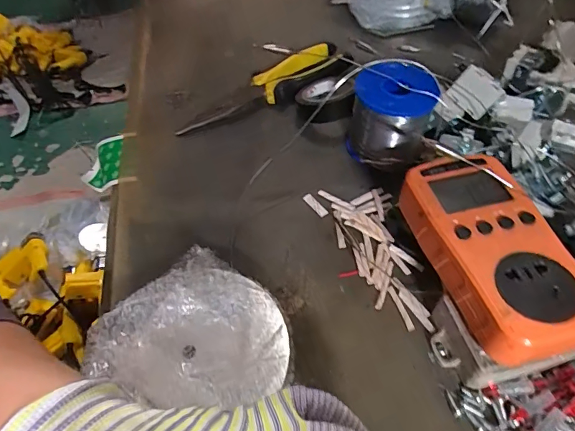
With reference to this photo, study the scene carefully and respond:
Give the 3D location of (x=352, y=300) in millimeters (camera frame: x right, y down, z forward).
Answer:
(45, 59, 287)

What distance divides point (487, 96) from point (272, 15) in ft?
1.253

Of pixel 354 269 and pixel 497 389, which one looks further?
pixel 354 269

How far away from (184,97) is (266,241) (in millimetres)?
190

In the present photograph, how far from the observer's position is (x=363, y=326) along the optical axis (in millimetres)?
277

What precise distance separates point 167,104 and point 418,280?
27.1 centimetres

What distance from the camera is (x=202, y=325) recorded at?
0.233 meters

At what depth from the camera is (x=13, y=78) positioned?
4.886 ft

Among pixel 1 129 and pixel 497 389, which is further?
pixel 1 129

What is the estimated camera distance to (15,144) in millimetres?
1428

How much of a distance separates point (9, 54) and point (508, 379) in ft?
5.722

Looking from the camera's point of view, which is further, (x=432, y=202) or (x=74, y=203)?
(x=74, y=203)

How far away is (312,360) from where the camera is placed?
0.264m

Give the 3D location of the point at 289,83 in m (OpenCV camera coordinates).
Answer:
(0.002, -0.128, 0.401)

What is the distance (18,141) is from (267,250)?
148.5cm

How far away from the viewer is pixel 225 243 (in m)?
0.313

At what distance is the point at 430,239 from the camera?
25.4 centimetres

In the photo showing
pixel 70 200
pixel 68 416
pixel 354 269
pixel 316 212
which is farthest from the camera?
pixel 70 200

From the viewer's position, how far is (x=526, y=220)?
0.795 feet

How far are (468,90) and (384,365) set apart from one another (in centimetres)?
24.1

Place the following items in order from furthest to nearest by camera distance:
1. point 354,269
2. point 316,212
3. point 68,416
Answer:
point 316,212 → point 354,269 → point 68,416

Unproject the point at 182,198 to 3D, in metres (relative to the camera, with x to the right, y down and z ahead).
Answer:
(-0.085, -0.013, 0.333)

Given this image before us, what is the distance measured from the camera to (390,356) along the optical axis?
262 millimetres
